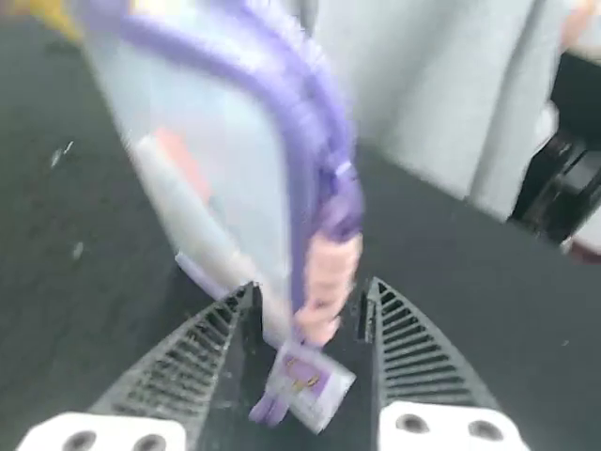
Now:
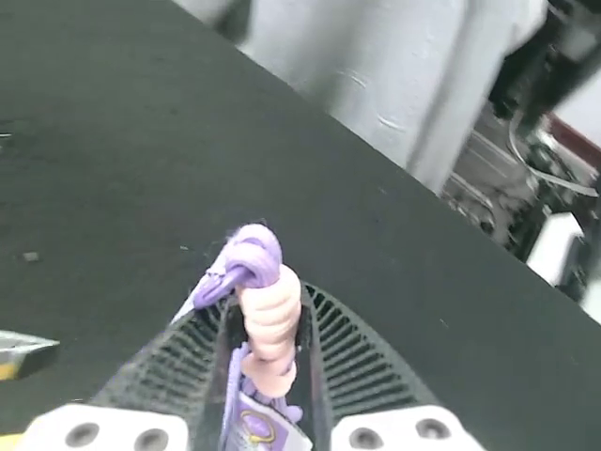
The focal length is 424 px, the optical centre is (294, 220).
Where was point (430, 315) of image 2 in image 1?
[551, 336]
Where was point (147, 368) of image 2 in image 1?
on the gripper
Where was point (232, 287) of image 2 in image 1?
moved
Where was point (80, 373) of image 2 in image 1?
[106, 377]
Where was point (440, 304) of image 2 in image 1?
[559, 325]
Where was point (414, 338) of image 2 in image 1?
[539, 362]
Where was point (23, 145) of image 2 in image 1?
[75, 153]
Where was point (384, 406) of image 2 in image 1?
on the gripper
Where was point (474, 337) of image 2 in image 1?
out of view
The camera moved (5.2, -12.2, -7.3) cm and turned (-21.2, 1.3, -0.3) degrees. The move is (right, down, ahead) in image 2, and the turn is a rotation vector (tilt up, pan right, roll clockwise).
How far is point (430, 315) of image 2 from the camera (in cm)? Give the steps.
Same point in image 1: (551, 336)
Lens distortion: small
Without the rotation = (551, 336) rotated by (21.2, -1.3, 0.3) degrees = (530, 177)
Parallax in y = 177 - 315 = -138 px
Pixels from centre = 177 - 220 = -43 px
Depth = (focal length * move down - pixels from centre * move ahead) / parallax = (424 * (-12.2) - (-43) * (-7.3)) / (-138) = (-5172.8 - 313.9) / (-138) = -5486.7 / (-138) = 39.8 cm
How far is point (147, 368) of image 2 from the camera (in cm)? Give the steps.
Same point in image 1: it moves with the camera, so can't triangulate
Depth by eye ≈ 9.2 cm
